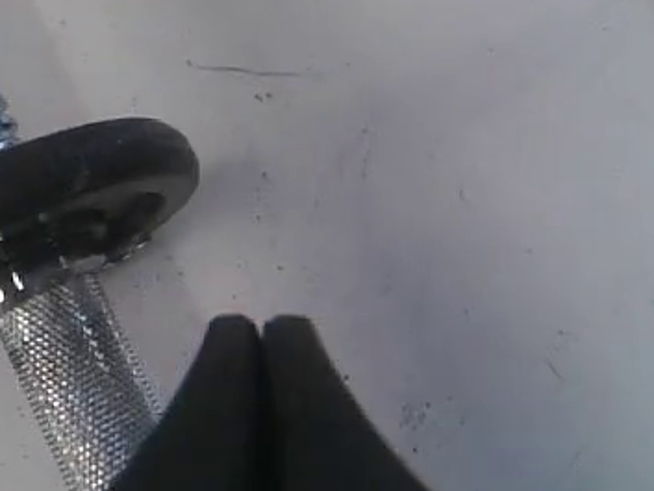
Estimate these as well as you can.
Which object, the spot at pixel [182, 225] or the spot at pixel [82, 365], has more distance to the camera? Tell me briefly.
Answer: My answer is the spot at pixel [182, 225].
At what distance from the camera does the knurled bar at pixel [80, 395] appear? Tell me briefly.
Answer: I'd estimate 18.3 cm.
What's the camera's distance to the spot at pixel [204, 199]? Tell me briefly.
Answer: That's 25.8 cm.
